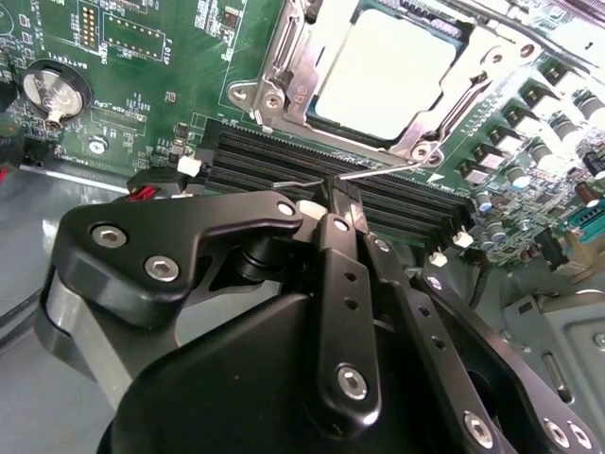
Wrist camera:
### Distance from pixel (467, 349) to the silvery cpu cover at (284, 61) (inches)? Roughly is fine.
4

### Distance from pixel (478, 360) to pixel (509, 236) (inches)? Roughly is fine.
6

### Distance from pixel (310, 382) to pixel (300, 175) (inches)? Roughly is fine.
5

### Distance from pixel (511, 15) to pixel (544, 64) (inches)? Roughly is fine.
1

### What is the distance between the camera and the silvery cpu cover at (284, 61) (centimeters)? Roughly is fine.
13

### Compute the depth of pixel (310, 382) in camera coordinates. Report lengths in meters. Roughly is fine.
0.07

